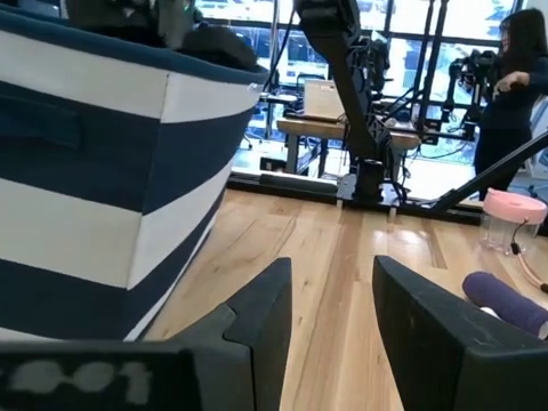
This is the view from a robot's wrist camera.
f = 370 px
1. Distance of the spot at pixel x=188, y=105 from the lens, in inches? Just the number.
9.0
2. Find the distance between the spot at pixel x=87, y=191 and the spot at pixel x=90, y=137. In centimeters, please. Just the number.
3.4
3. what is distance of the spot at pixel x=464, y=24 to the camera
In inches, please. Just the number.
117.7
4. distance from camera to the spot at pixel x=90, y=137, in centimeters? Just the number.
21.4
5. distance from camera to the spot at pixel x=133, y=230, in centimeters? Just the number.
23.1
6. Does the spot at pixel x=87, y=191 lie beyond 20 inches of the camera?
no
